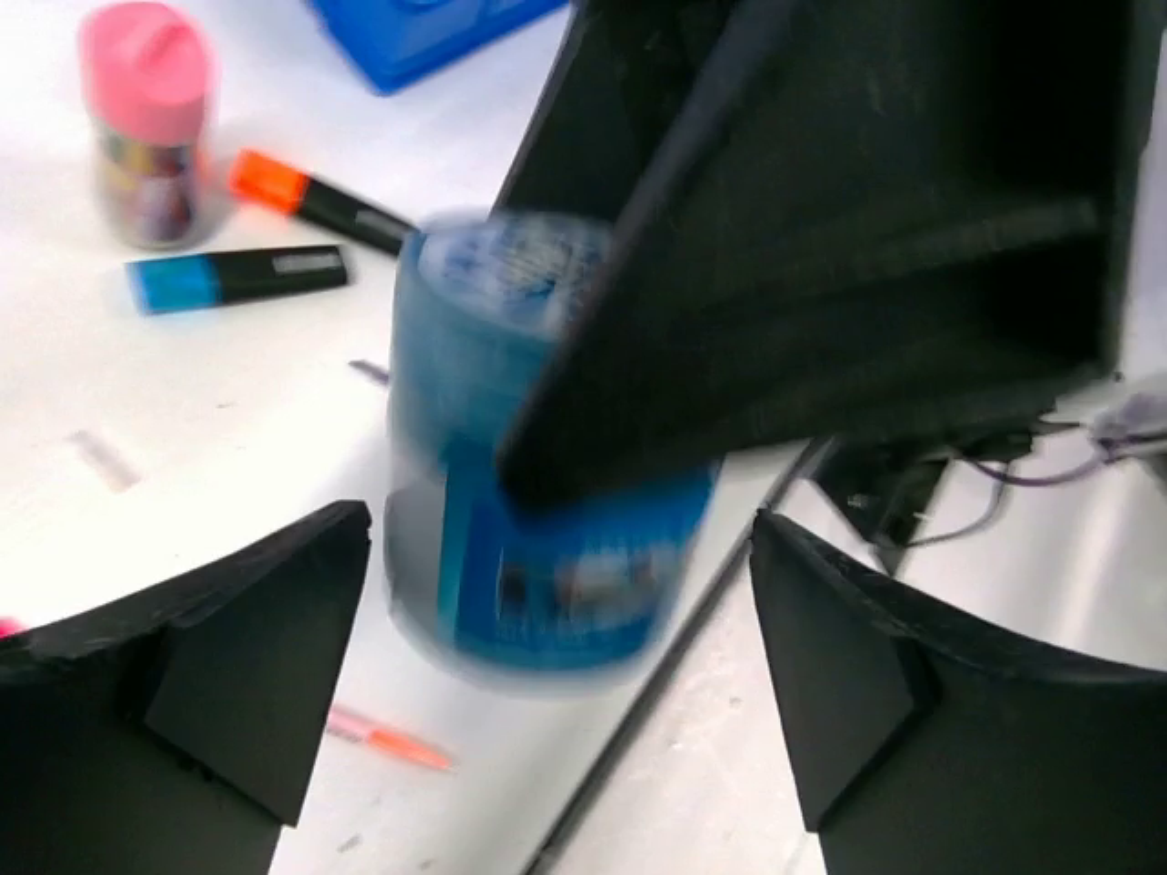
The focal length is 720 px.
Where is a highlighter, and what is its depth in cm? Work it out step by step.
Pixel: (248, 274)
Opposite edges: (136, 289), (344, 263)
Size in pixels = √((344 - 136)² + (289 - 263)²) = 210 px
True size ≈ 10.2 cm
Depth = focal length · true size / size in pixels = 720 · 10.2 / 210 = 35.0 cm
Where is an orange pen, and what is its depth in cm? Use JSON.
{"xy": [347, 724], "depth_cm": 35.3}
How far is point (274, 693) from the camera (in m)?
0.11
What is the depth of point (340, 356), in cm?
39.5
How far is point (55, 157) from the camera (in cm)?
35.1
